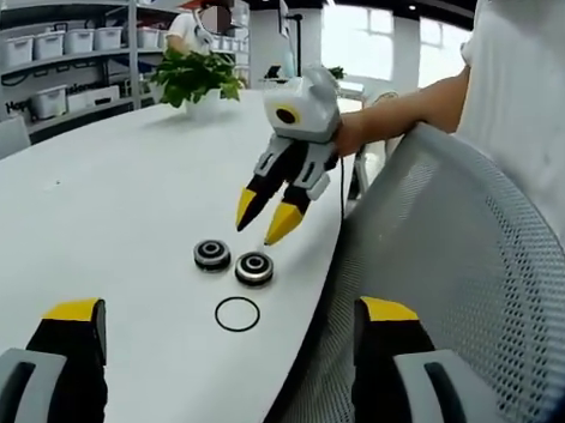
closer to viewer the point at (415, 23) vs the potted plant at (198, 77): The potted plant at (198, 77)
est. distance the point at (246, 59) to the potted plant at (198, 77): 165.5 inches
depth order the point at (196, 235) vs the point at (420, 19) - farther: The point at (420, 19)
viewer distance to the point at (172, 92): 32.4 inches
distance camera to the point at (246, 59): 166.3 inches
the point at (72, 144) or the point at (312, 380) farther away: The point at (72, 144)
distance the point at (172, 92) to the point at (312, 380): 38.5 inches
